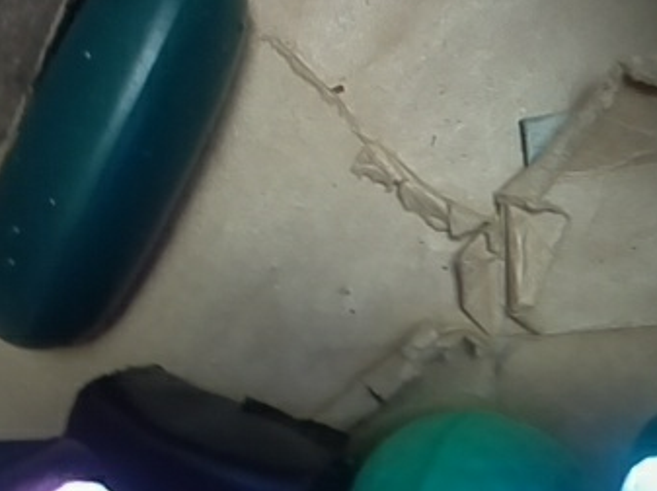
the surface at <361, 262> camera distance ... 11.2 cm
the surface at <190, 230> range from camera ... 11.2 cm
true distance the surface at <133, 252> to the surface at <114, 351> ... 2.3 cm
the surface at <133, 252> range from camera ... 9.9 cm
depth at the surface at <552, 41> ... 10.9 cm
